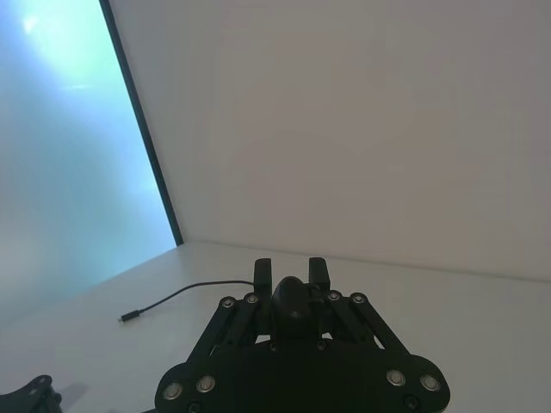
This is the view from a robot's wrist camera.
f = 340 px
Now find how far the blue-lit panel at [68, 155] is from pixel [345, 103].
1) 66.9 cm 2) 223.7 cm 3) 36.6 cm 4) 122.4 cm
Answer: 1)
Roughly how far is pixel [507, 113] from pixel [250, 138] in the actual scene?
1) 86.9 cm 2) 43.6 cm
Answer: 2)
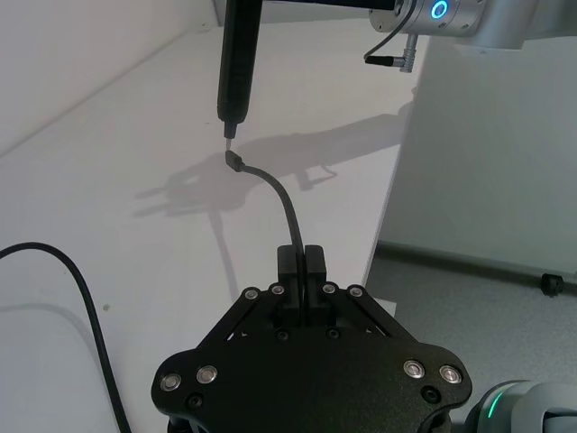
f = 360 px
Now find how far pixel [440, 113] is from the grey floor at [469, 299].
1) 50.7 cm 2) 24.8 cm
Answer: 1)
Roughly how far is pixel [352, 297] from pixel [194, 396] in the actual scene?
1) 10.1 cm 2) 14.2 cm 3) 20.0 cm 4) 7.2 cm
Answer: 4)
